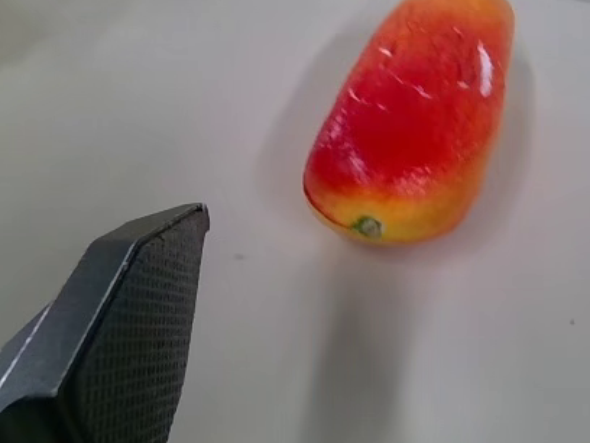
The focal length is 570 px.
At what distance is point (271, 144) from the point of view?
19.3cm

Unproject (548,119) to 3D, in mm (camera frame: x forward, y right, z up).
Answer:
(200, 93, 38)

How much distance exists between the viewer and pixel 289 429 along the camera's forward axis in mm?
132

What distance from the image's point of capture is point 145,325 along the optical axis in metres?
0.075

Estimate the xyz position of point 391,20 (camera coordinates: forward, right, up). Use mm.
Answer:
(186, 32, 67)

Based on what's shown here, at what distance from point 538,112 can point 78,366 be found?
0.189 meters

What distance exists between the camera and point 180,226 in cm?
9.1

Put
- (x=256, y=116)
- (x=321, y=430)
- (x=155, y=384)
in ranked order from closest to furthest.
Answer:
(x=155, y=384), (x=321, y=430), (x=256, y=116)

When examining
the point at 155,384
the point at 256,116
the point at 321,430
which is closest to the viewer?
the point at 155,384

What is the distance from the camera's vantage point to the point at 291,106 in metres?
0.205

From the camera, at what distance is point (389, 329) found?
0.496 feet

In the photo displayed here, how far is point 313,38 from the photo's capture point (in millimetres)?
230

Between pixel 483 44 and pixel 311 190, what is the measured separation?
0.247ft

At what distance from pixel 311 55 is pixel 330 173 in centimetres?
9.1

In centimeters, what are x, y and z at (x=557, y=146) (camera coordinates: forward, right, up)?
(19.2, 9.2, 2.6)

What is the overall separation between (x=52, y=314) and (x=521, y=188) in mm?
154

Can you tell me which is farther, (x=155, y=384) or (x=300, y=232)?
(x=300, y=232)

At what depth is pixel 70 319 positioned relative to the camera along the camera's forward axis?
66mm

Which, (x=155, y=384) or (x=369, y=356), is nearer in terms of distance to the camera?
(x=155, y=384)

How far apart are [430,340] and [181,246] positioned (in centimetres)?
8.3

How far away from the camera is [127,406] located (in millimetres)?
70

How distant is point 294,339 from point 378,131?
5.9 cm

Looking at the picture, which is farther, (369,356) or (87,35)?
(87,35)
